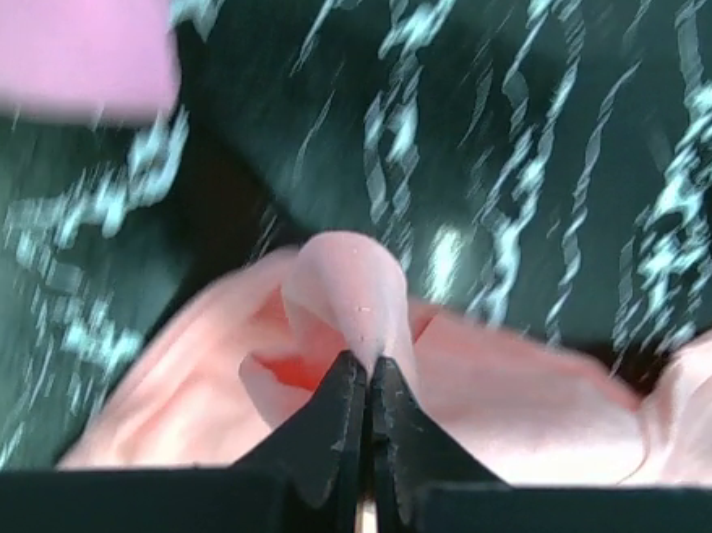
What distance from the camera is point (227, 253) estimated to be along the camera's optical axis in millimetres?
230

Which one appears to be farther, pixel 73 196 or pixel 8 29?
pixel 73 196

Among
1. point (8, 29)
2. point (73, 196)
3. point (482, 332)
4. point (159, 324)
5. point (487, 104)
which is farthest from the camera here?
point (482, 332)

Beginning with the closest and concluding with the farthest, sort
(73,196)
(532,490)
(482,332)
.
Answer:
(532,490) → (73,196) → (482,332)

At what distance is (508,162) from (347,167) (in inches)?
2.86

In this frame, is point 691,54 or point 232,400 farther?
point 691,54

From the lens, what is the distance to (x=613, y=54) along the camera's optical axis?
0.272 meters

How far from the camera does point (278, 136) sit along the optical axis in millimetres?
227

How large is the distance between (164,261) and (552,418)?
0.193 metres

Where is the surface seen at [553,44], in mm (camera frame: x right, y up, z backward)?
(82, 92, -260)

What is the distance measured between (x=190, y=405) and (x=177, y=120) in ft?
0.336

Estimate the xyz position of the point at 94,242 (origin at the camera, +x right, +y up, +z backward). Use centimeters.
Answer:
(-8.7, 0.8, -21.2)

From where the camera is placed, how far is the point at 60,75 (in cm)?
17.5

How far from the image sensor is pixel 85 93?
18.1 cm

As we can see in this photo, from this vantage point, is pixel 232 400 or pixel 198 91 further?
pixel 232 400

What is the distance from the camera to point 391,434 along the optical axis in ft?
0.294

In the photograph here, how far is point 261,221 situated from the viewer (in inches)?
9.15

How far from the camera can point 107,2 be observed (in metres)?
0.171

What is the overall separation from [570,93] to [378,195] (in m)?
0.097

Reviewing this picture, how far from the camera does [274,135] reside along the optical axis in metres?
0.226

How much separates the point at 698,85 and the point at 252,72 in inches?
8.40

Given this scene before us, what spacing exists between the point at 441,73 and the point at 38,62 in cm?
14.0

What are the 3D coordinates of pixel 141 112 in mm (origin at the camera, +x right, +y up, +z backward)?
(-69, 50, -208)
